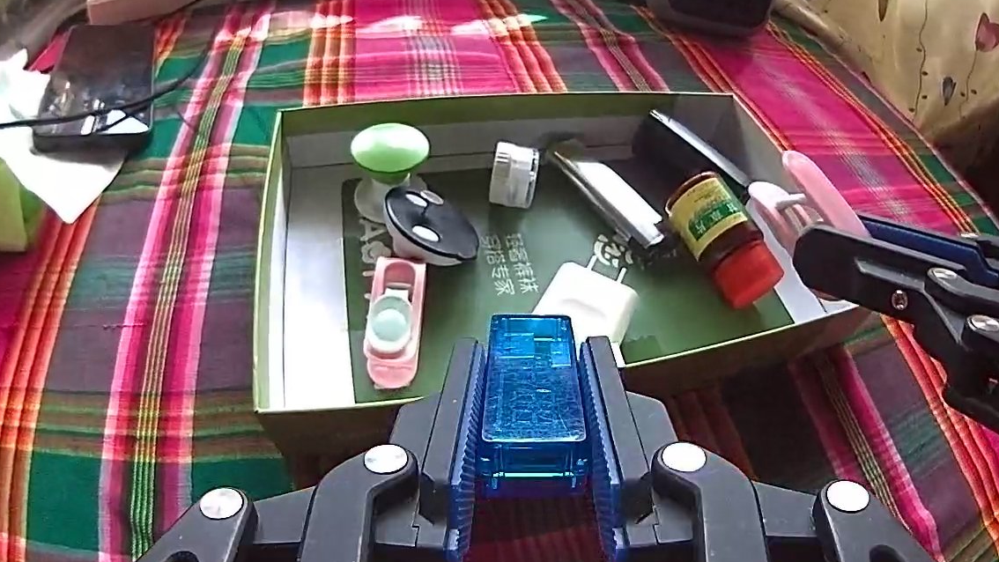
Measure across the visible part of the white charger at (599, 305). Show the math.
Real size ~ 3.3 cm
Edge pixels: (554, 275), (629, 325)
Size in pixels = sqrt((629 - 554)**2 + (325 - 275)**2) = 90 px
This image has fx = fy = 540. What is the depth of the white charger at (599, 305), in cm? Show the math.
Depth = focal length * real size / size in pixels = 540 * 3.3 / 90 = 19.8 cm
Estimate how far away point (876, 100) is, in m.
0.422
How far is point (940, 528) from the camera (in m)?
0.152
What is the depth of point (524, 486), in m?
0.097
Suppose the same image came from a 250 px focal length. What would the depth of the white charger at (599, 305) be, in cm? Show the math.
Depth = focal length * real size / size in pixels = 250 * 3.3 / 90 = 9.2 cm
